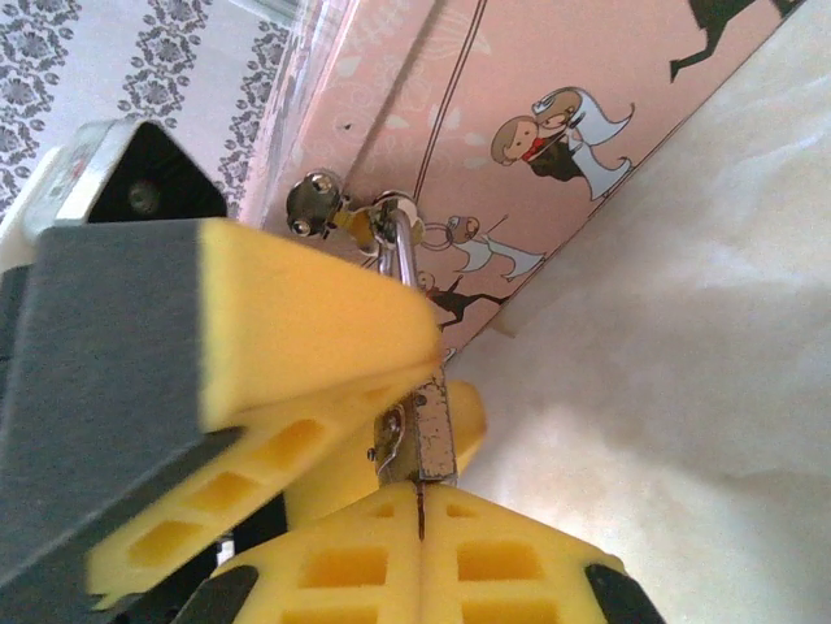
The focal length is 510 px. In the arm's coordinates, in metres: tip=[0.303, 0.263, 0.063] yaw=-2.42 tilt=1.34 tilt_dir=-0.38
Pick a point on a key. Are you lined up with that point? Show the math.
Key: at (426, 436)
Spot straight below the gripper: (419, 510)
Offset right in the image ≈ 0.006 m
Offset up in the image ≈ 0.012 m
Image right, in the arm's axes = (cos(yaw), sin(yaw)) = (cos(-2.42), sin(-2.42)) = (-0.751, -0.661)
Image up, in the arm's axes = (-sin(yaw), cos(yaw)) = (0.661, -0.751)
Move = offset right × image right + offset up × image up = 0.006 × (-0.751, -0.661) + 0.012 × (0.661, -0.751) = (0.003, -0.013) m
New position = tip + move = (0.303, 0.263) + (0.003, -0.013) = (0.306, 0.250) m
Distance to move = √(0.003² + (-0.013)²) = 0.013 m
Lined up (within 0.02 m)? 0.013 < 0.02, so yes
